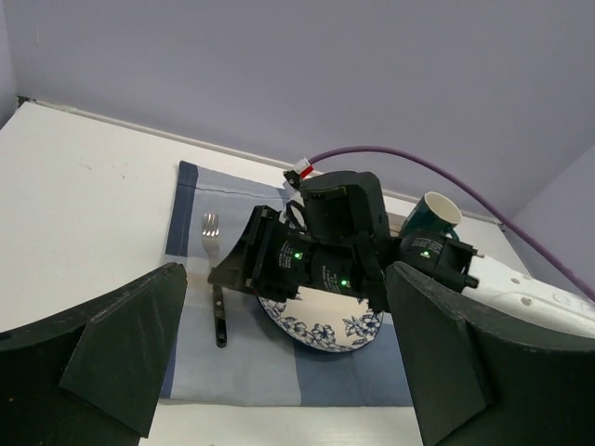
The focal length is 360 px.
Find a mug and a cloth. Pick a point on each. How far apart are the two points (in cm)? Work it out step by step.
Mug: pixel (434, 214), depth ≈ 65.8 cm
Cloth: pixel (263, 367), depth ≈ 44.4 cm
Gap in the image plane ≈ 34.9 cm
Depth gap = 65.8 - 44.4 = 21.4 cm
Straight-line distance = sqrt(gap in the image plane^2 + depth gap^2) = sqrt(34.9^2 + 21.4^2) = 40.9 cm
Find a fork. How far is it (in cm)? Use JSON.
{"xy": [211, 218], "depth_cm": 57.6}
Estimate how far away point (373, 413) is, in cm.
46.1
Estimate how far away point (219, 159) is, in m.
0.70
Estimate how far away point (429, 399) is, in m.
0.10
